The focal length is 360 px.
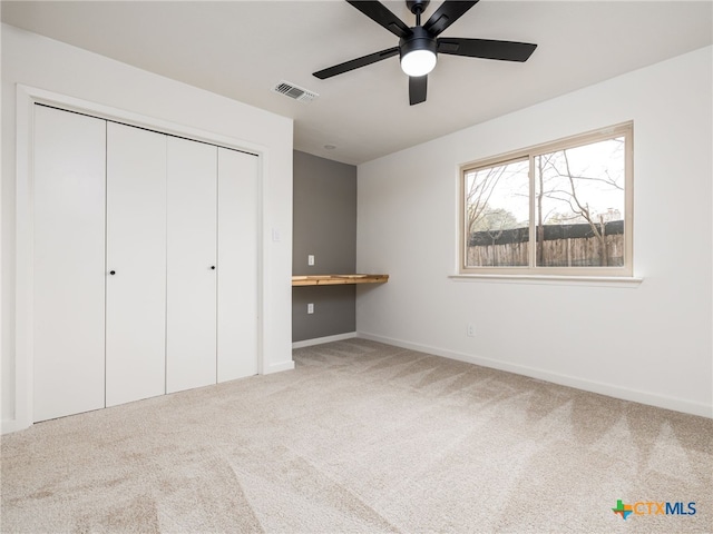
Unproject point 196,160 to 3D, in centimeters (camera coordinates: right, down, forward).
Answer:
(-127, -84, 282)

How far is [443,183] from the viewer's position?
12.4 ft

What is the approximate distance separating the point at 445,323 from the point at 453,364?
462 millimetres

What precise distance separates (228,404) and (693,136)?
3552mm

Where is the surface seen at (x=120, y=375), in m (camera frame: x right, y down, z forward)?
(-1.64, 0.76, 2.48)

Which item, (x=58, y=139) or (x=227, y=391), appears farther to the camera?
(x=227, y=391)

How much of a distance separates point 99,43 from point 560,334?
385cm

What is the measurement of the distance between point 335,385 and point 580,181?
260 centimetres

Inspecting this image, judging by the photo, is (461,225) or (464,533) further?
(461,225)

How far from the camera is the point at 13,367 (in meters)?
2.07

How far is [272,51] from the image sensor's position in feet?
7.49

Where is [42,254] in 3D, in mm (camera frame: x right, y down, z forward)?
(-1913, -78, 2170)

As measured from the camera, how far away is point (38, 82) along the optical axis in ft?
6.96

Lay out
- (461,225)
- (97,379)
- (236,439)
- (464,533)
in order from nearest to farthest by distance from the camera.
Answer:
(464,533)
(236,439)
(97,379)
(461,225)

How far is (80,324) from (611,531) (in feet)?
9.71

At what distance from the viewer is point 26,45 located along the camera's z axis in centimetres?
208

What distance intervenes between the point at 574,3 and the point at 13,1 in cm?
291

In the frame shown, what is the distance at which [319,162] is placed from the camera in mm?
4457

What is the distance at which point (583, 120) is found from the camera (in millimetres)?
2773

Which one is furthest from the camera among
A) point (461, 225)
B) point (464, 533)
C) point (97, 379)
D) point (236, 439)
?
point (461, 225)

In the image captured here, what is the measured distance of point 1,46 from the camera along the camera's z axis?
2.02 metres

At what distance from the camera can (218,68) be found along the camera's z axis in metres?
2.47

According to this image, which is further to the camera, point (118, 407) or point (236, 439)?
point (118, 407)
